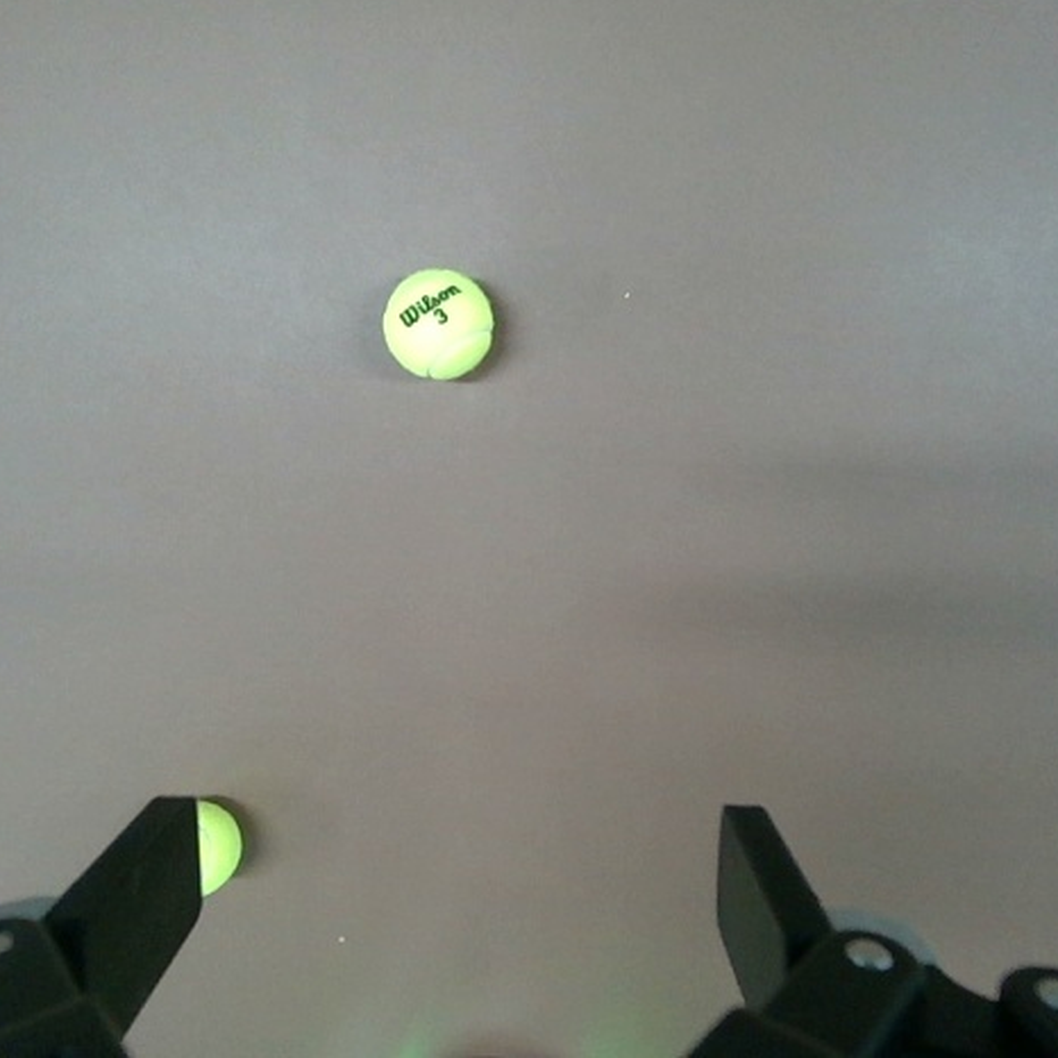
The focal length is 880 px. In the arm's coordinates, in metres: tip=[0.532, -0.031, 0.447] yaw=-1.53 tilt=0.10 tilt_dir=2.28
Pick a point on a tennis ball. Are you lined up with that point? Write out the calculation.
Tennis ball: pixel (441, 314)
Going straight down, the gripper lands at: (551, 516)
Error right in the image ~ -0.063 m
Error up in the image ~ 0.133 m
Image right, in the arm's axes = (cos(yaw), sin(yaw)) = (cos(-1.53), sin(-1.53)) = (0.041, -0.999)
Image up, in the arm's axes = (-sin(yaw), cos(yaw)) = (0.999, 0.041)
Move = error right * image right + error up * image up = -0.063 * (0.041, -0.999) + 0.133 * (0.999, 0.041) = (0.130, 0.068) m
Target = tip + move = (0.532, -0.031) + (0.130, 0.068) = (0.662, 0.037) m
Length of the move = sqrt(0.130**2 + 0.068**2) = 0.147 m
Lined up (within 0.02 m)? 0.147 >= 0.02, so no
